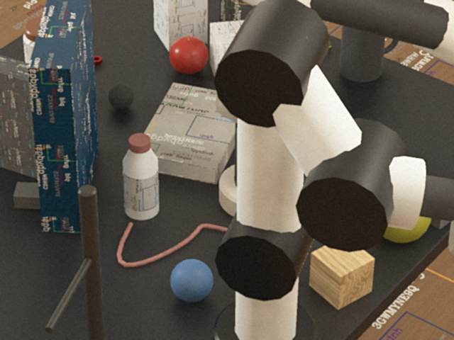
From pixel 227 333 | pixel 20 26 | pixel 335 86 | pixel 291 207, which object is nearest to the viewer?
pixel 291 207

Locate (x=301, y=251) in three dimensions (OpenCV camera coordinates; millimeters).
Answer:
(88, 97, 1759)

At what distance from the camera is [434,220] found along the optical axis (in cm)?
209.9

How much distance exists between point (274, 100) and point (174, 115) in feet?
2.205

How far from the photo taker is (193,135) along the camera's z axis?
87.41 inches

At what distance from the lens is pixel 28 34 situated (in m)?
2.216

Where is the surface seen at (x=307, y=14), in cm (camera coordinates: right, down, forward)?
(8.8, -17.1, 163.6)

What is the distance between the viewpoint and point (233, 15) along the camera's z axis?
7.916 ft

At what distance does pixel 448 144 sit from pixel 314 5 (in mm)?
415

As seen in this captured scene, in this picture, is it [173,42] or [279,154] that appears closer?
[279,154]

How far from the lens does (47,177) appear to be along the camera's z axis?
202.6 cm

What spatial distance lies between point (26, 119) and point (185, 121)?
0.258 meters

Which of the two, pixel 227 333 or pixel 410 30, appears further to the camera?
pixel 410 30

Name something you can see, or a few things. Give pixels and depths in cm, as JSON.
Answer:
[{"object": "box", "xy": [64, 110], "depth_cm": 195.4}]

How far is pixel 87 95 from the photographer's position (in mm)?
2090

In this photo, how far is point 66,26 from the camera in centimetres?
198.9

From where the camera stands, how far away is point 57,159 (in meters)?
2.005

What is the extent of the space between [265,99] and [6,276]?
22.74 inches
